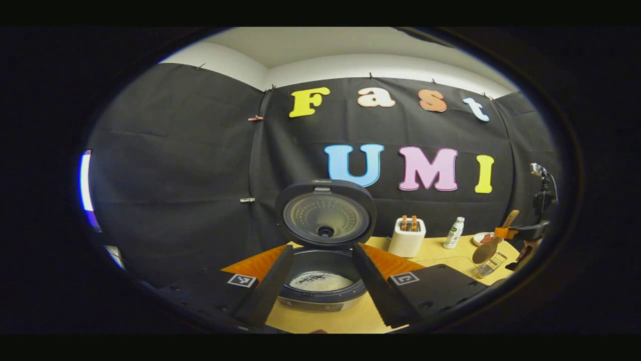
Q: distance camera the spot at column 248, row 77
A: Estimated at 40.8in.
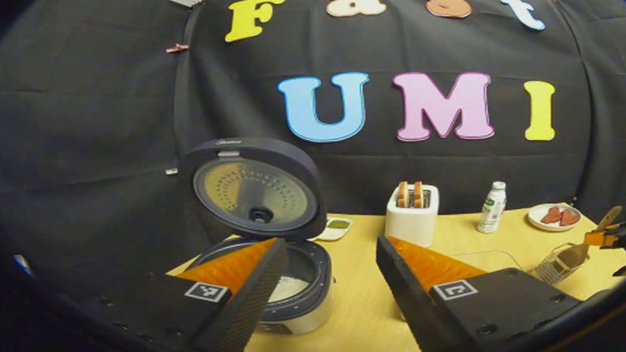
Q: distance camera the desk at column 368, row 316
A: Estimated at 14.6in.
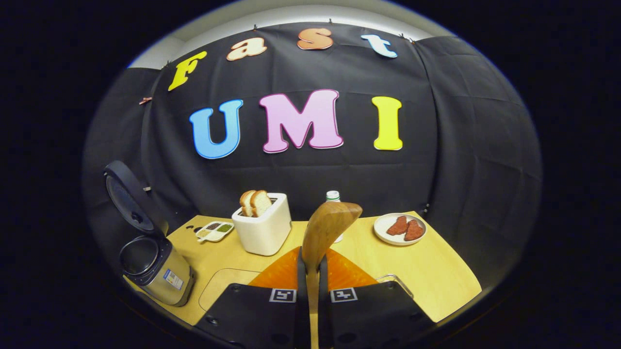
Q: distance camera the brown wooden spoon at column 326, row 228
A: Estimated at 3.7in.
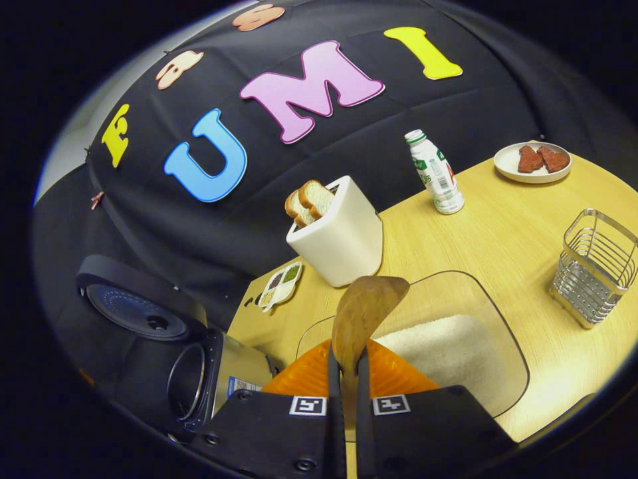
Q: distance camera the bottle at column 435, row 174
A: Estimated at 13.1in.
